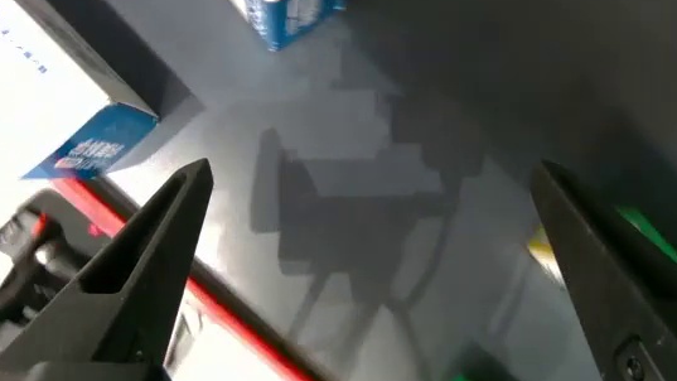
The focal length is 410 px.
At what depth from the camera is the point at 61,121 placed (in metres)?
0.131

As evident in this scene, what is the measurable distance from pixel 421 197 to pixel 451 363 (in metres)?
0.087

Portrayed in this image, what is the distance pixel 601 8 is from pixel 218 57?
7.71 inches

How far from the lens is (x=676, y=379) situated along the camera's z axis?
6.6 cm

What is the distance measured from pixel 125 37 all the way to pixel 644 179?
26.8 centimetres

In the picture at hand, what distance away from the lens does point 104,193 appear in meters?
0.185

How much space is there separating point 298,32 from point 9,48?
0.107 meters

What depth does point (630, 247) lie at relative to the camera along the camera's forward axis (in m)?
0.085

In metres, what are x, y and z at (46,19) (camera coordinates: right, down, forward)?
(-0.105, -0.061, 0.145)

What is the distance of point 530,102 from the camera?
0.210 m

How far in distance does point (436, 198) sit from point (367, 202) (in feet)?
0.116

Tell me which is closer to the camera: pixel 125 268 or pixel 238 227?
pixel 125 268

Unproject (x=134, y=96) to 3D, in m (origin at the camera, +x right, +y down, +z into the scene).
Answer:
(-0.085, -0.039, 0.170)

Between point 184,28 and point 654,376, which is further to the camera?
point 184,28

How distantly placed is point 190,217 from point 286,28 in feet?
0.328

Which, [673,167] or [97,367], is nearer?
[97,367]

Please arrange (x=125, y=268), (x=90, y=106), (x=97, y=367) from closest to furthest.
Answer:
1. (x=97, y=367)
2. (x=125, y=268)
3. (x=90, y=106)

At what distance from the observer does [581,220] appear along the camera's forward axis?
9.3cm

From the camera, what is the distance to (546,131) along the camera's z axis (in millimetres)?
212

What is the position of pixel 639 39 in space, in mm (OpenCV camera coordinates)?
(158, -79, 214)

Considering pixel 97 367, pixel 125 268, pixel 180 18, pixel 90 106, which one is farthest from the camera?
pixel 180 18

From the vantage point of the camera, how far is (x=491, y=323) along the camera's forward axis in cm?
21.2

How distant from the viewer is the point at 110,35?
0.182 meters
